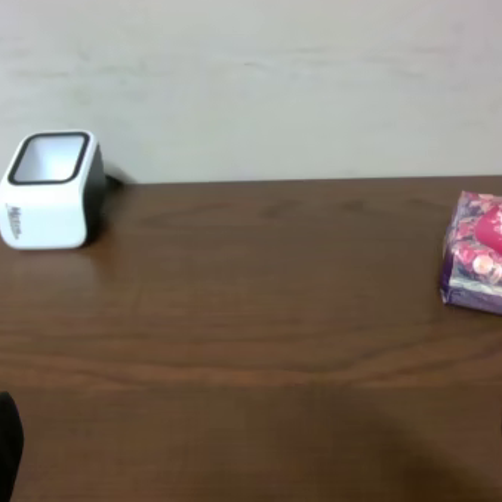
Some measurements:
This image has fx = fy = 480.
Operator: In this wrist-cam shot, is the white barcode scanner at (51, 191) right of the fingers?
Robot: no
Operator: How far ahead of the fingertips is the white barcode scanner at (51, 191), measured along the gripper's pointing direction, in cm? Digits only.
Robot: 35.8
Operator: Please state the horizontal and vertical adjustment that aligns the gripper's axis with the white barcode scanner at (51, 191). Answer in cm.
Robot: 19.0 left / 6.2 down
